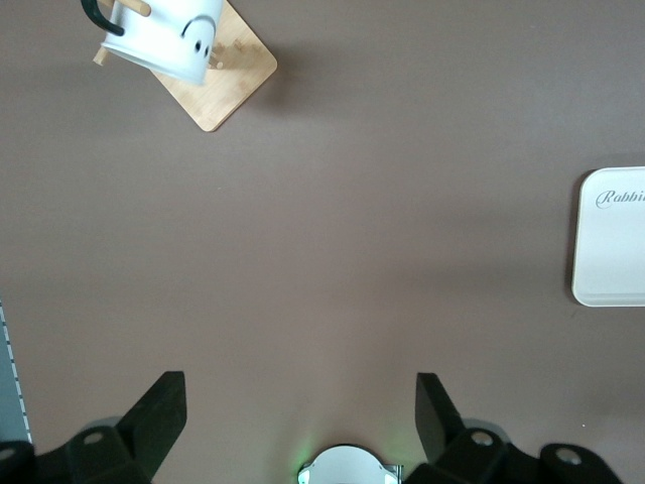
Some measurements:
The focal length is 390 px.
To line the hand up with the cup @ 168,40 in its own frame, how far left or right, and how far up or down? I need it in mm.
Left 129 millimeters and up 227 millimeters
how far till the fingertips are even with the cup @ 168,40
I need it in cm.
About 19.9 centimeters
